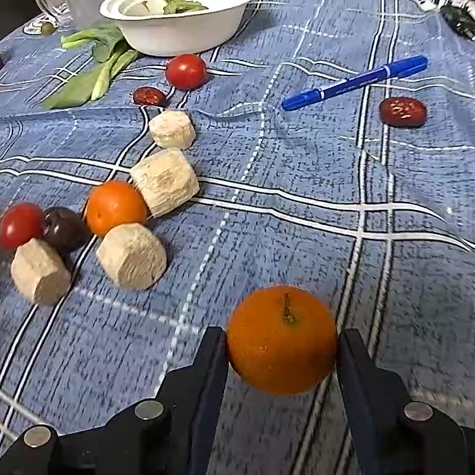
- deeper of the white bowl @ (152, 31) and the orange @ (279, 332): The white bowl
- the orange @ (279, 332) width estimate: 32 millimeters
